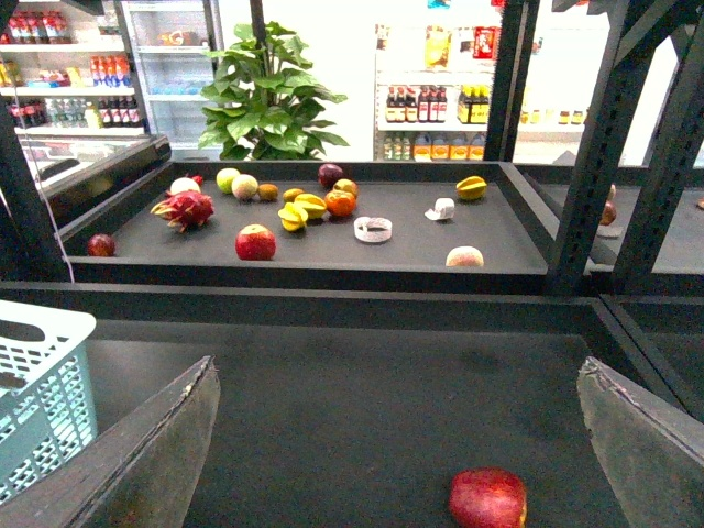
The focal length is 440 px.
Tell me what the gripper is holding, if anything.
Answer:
The gripper isn't holding anything; its jaws are apart and empty.
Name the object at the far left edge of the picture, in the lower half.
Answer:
A white plastic basket
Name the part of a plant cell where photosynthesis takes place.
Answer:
Photosynthesis takes place in the chloroplasts.
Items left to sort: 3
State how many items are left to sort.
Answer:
There are 3 items left to sort.
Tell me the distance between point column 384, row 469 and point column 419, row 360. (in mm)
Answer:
221
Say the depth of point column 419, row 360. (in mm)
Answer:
753
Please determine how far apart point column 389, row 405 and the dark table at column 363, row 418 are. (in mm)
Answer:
47
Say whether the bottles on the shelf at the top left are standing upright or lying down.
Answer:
The bottles are standing upright.
